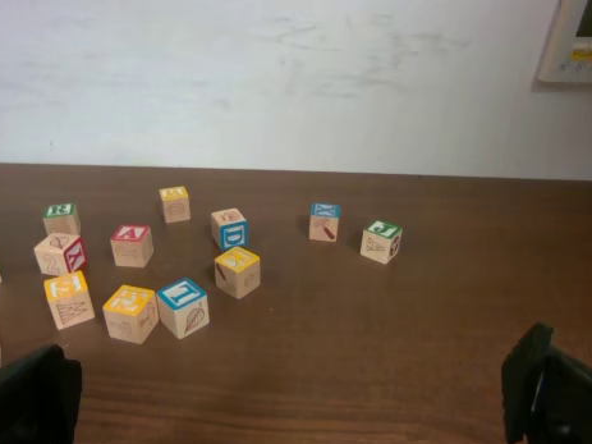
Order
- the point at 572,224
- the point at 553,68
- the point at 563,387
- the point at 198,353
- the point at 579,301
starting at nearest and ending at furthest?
the point at 563,387 → the point at 198,353 → the point at 579,301 → the point at 572,224 → the point at 553,68

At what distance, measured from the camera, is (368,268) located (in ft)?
1.408

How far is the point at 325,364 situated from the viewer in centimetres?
31.8

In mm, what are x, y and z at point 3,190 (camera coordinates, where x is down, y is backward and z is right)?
(-44, -541, -401)

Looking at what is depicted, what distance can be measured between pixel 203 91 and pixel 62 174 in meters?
0.244

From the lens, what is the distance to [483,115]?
61.1cm

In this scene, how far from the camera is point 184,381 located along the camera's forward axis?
29.5cm

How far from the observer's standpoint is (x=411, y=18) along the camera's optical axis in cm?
54.2

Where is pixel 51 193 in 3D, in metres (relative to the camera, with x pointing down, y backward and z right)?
(-0.038, -0.536, -0.328)

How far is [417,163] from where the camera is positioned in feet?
2.113

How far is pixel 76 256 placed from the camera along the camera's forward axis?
1.278ft

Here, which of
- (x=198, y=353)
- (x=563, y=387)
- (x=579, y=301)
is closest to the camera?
(x=563, y=387)

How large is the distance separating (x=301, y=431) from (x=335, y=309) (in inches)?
4.89

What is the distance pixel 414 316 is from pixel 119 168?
0.482 metres

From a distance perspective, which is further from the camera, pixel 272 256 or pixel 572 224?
pixel 572 224

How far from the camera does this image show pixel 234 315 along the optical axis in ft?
1.171

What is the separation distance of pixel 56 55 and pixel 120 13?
0.111 metres

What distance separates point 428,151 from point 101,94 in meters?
0.487

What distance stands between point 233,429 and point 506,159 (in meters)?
0.570

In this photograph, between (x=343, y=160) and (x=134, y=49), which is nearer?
(x=134, y=49)

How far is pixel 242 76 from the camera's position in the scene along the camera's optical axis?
0.568m

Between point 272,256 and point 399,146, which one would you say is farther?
point 399,146

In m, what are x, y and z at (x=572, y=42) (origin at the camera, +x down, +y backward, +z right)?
(-0.234, -0.558, 0.360)
